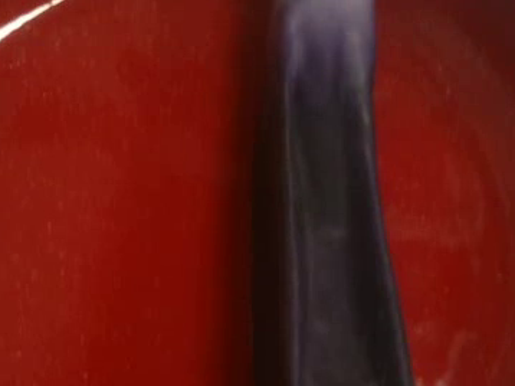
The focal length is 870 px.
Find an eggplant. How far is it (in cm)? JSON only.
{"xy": [334, 337], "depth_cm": 22.3}
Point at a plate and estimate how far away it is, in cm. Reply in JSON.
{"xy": [35, 267], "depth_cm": 25.4}
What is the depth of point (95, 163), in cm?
26.3
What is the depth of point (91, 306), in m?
0.25
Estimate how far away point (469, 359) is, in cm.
26.0
